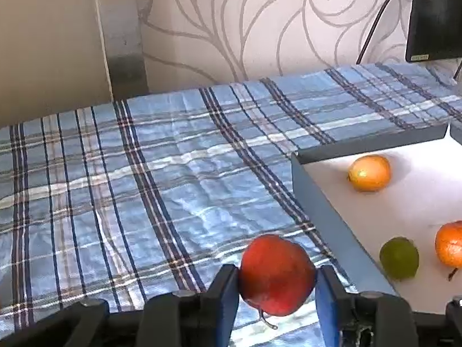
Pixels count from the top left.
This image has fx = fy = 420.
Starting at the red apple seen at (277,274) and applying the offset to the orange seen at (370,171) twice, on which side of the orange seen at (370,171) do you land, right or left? right
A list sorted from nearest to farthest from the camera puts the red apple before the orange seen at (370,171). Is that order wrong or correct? correct
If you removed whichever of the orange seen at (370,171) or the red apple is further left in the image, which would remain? the orange
